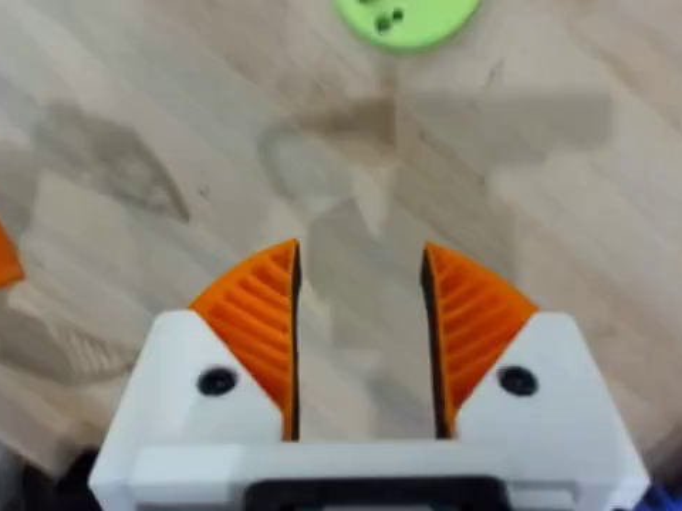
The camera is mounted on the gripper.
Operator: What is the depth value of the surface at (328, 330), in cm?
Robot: around 35.2 cm
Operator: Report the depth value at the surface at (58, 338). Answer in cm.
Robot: around 36.3 cm
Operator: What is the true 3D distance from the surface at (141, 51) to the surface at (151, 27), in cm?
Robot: around 1.5 cm
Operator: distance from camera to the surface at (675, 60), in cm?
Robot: around 30.5 cm
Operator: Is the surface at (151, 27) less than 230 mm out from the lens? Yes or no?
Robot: no
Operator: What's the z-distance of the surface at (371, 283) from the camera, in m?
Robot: around 0.344 m
